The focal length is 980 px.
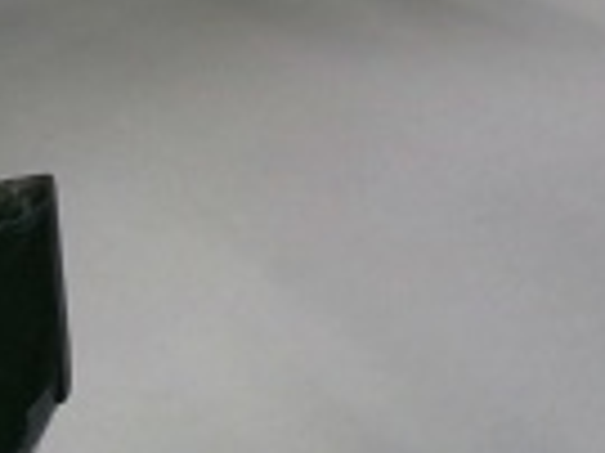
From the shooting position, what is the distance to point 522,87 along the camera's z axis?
0.697 feet

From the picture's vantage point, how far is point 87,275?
0.761ft

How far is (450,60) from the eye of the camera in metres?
0.228

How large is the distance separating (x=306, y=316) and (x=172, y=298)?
0.034 m

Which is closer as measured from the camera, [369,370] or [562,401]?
[562,401]

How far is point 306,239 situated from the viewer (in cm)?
21.1

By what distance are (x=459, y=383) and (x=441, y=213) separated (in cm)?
4.0

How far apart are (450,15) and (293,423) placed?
0.363 feet

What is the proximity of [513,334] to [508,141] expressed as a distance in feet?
0.156

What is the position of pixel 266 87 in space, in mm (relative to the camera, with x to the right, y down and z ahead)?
(-8, -36, 249)

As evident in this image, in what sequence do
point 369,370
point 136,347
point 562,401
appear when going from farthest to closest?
point 136,347
point 369,370
point 562,401

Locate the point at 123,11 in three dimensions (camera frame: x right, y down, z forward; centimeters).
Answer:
(-5.4, -6.6, 30.1)

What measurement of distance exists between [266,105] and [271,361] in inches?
2.96

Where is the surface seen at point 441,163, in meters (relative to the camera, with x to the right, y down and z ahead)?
(0.030, -0.014, 0.209)

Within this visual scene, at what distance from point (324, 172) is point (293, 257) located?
0.023 m

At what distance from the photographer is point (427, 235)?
0.649 ft

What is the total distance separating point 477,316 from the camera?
0.593ft

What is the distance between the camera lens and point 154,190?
241 mm

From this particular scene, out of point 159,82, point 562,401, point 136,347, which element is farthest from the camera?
point 159,82

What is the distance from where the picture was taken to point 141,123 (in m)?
0.261

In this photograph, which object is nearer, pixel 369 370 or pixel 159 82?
pixel 369 370

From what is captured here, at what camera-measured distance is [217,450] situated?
0.615ft

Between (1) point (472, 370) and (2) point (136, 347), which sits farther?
(2) point (136, 347)
